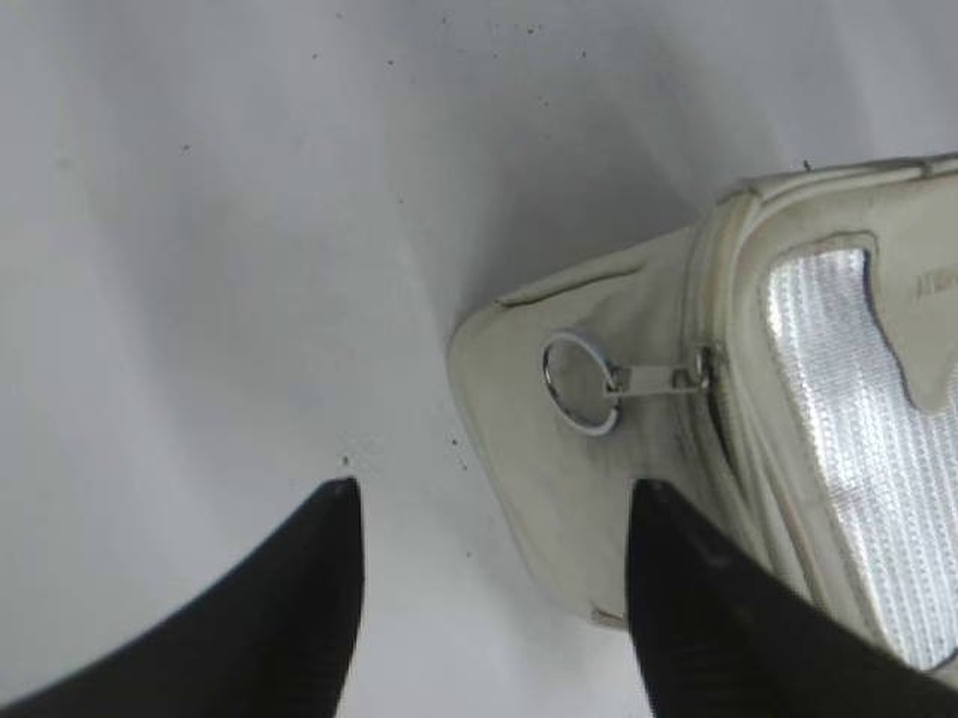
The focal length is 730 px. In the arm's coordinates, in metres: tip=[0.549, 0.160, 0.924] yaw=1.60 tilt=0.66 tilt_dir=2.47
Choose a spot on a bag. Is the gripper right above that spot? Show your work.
Bag: pixel (756, 359)
Going straight down, the gripper lands at: (287, 482)
Error right in the image ≈ 0.073 m
Error up in the image ≈ 0.036 m
Image right, in the arm's axes = (cos(yaw), sin(yaw)) = (cos(1.60), sin(1.60)) = (-0.029, 1.000)
Image up, in the arm's axes = (-sin(yaw), cos(yaw)) = (-1.000, -0.029)
Move = error right · image right + error up · image up = 0.073 · (-0.029, 1.000) + 0.036 · (-1.000, -0.029) = (-0.038, 0.072) m
Goal = tip + move = (0.549, 0.160) + (-0.038, 0.072) = (0.511, 0.232) m
Length of the move = √((-0.038)² + 0.072²) = 0.081 m
Lined up (within 0.02 m)? 0.081 ≥ 0.02, so no
